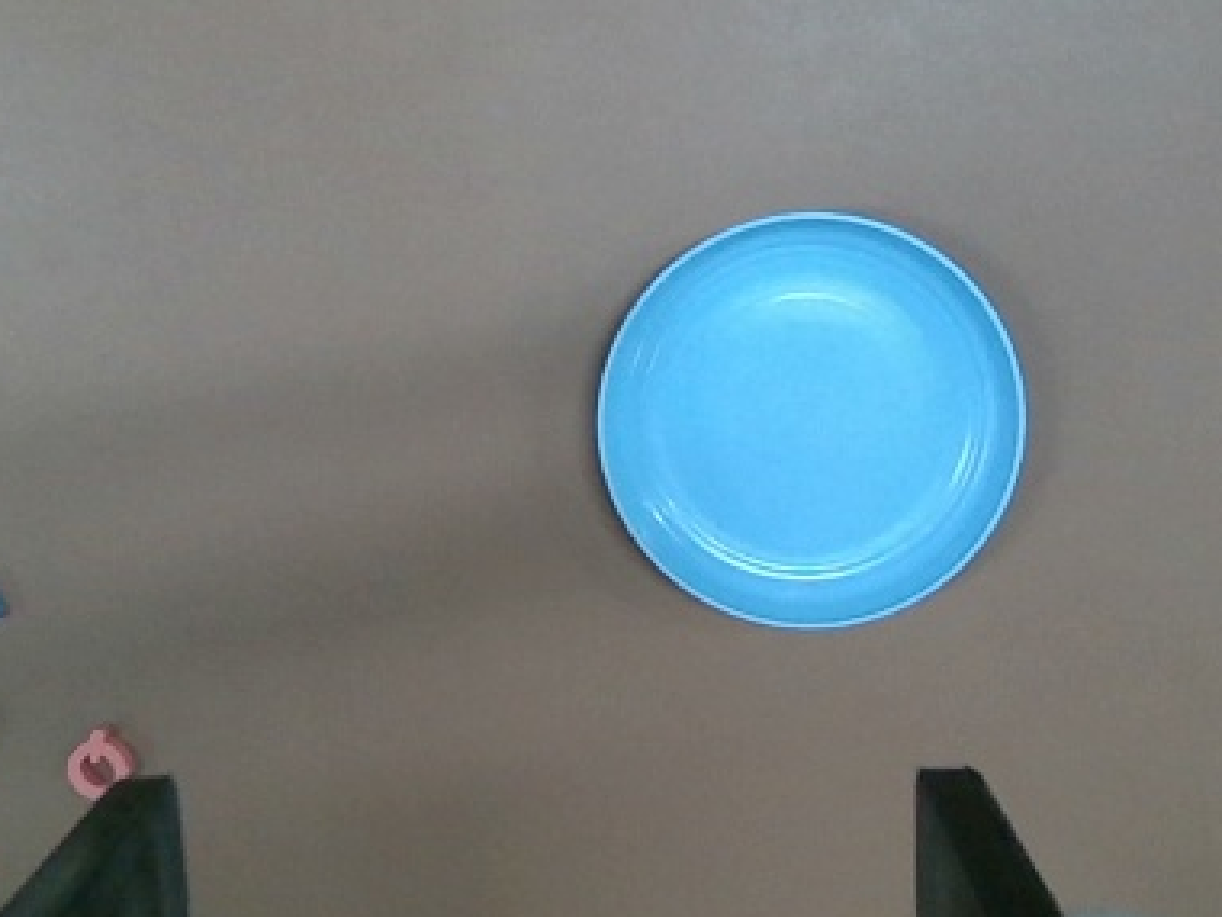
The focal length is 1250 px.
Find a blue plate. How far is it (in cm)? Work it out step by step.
Pixel: (808, 394)
Edges: (599, 419), (1024, 419)
Size in pixels = 1024 - 599 = 425 px
True size ≈ 19.7 cm
Depth = focal length * true size / size in pixels = 1250 * 19.7 / 425 = 57.9 cm
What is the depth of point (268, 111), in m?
0.59
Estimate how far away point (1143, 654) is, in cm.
61.0
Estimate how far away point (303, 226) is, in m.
0.60
